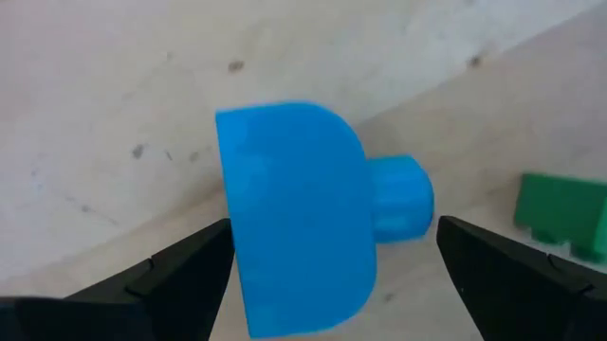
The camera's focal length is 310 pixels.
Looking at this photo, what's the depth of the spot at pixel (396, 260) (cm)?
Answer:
About 11.8 cm.
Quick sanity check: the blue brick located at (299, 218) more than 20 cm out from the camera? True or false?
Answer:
false
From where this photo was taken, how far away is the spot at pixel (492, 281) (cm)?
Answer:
It's about 7.9 cm away.
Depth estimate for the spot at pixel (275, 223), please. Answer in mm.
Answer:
It's about 77 mm away.
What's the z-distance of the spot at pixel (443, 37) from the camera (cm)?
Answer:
Approximately 10.7 cm.
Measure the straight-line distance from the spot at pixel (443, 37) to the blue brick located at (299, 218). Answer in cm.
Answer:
They're about 8.3 cm apart.
